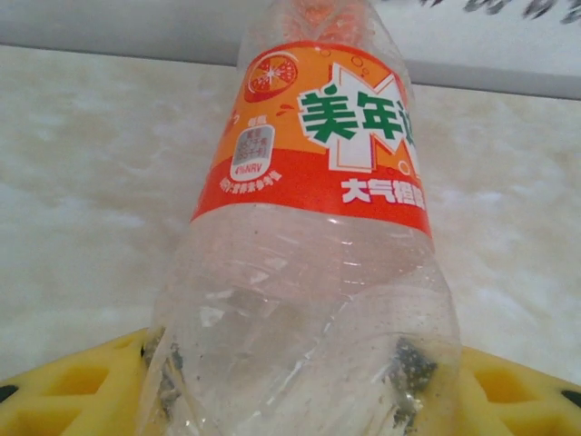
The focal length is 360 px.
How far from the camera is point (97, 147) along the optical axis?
0.156m

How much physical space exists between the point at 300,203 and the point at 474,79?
216mm

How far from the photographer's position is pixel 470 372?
6.4cm

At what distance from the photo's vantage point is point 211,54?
0.195m

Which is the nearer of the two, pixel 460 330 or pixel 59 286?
pixel 59 286

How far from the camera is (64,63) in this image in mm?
169

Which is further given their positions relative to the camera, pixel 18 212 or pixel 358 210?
pixel 18 212

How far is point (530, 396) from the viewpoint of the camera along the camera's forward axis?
2.30 inches

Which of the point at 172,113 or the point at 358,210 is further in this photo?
the point at 172,113

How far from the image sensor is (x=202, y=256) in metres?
0.063

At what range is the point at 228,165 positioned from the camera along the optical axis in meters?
0.071

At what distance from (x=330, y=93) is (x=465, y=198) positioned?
13.7cm

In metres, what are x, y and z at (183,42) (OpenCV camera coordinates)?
(-0.053, -0.094, 0.187)

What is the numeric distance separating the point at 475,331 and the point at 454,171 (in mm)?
80

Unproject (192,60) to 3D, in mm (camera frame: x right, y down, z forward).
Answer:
(-52, -90, 199)

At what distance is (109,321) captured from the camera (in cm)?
13.1
